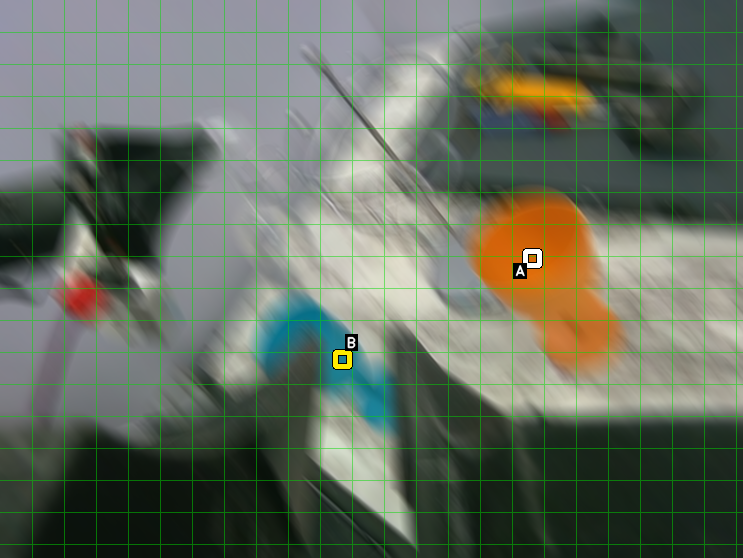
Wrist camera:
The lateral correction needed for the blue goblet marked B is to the left.
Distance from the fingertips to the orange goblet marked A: 27.5 centimetres.
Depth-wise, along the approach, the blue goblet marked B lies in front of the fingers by 13.4 centimetres.
